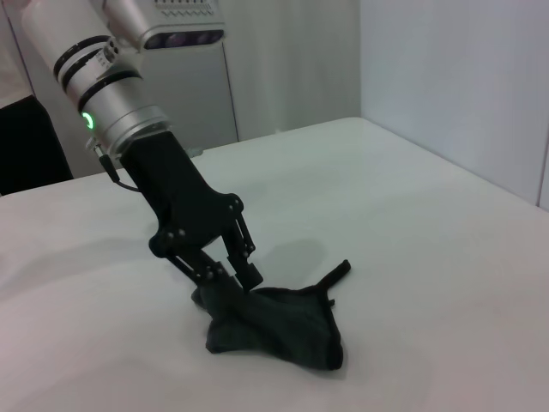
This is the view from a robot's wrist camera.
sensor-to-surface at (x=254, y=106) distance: 171.0 centimeters
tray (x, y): no tray visible
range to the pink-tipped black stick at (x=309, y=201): can't see any pink-tipped black stick
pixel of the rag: (x=280, y=330)
